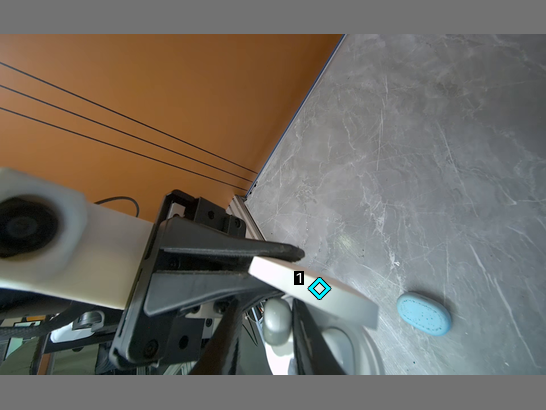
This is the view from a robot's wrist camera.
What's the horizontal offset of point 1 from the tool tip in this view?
Right 1.8 cm
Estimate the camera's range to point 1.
Approximately 6.4 cm
